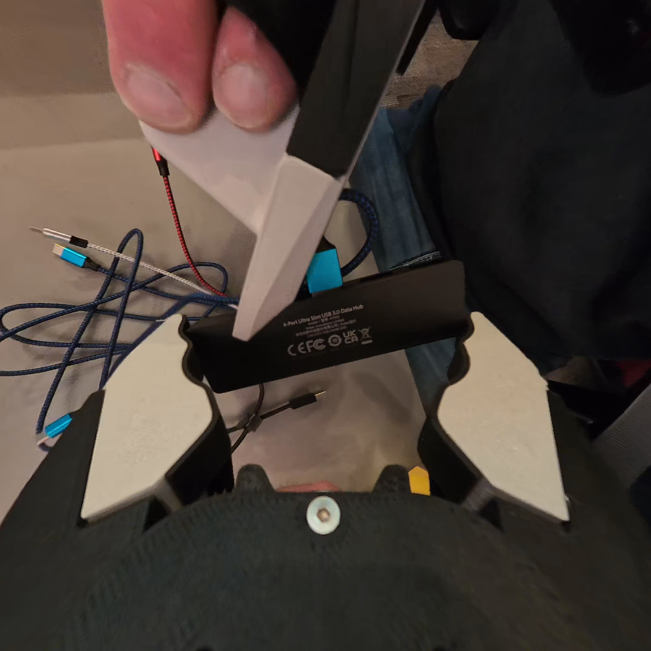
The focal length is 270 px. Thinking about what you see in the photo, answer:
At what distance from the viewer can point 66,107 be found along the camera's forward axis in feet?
0.686

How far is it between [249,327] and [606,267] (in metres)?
0.296

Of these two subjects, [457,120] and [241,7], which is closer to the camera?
[241,7]

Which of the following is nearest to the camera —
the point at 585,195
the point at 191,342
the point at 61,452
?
the point at 61,452

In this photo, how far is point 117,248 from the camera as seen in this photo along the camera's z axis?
222 millimetres

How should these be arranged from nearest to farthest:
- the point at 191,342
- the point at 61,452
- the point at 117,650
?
the point at 117,650
the point at 61,452
the point at 191,342

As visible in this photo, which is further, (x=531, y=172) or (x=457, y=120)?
(x=457, y=120)

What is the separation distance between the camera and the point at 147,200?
0.229 meters

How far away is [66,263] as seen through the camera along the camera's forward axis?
0.211m

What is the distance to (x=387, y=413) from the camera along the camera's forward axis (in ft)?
1.034

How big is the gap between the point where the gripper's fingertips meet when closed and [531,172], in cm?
22.8

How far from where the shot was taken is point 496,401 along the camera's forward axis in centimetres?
7.5

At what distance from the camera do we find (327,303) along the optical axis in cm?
10.3

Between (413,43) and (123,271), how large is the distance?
241 millimetres

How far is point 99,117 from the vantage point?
216mm

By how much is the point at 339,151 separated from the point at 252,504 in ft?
0.246

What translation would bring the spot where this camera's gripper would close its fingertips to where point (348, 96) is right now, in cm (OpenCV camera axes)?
(0.5, -3.7, -8.6)

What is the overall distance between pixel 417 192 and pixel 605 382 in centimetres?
157.5

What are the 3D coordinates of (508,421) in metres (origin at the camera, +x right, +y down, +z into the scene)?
(0.047, 0.025, 0.070)

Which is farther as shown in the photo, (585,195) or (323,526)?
(585,195)

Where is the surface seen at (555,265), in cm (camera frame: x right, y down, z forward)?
(20.7, -5.4, 24.6)

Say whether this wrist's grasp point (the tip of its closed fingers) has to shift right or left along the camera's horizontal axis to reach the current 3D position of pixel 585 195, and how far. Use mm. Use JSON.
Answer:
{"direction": "right", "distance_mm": 201}

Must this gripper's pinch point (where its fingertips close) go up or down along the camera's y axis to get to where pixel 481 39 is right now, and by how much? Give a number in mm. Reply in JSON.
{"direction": "up", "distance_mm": 254}

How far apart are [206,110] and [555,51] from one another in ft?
0.912

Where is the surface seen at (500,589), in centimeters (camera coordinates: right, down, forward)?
(2.6, 3.9, 4.1)

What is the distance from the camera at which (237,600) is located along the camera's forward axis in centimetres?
4.0
